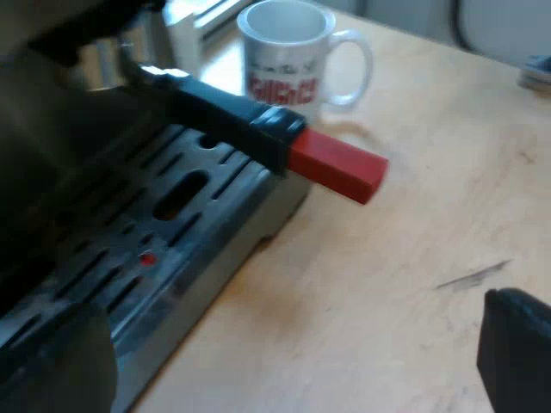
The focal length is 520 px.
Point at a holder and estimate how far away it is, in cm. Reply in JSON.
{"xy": [224, 116], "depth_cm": 26.0}
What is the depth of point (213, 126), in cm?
26.7
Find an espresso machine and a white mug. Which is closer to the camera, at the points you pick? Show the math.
Espresso machine: pixel (52, 146), depth ≈ 34.9 cm
White mug: pixel (284, 52), depth ≈ 43.5 cm
Compare the depths: 34.9 < 43.5
Answer: espresso machine
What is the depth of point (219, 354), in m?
0.343
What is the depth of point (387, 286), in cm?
38.5
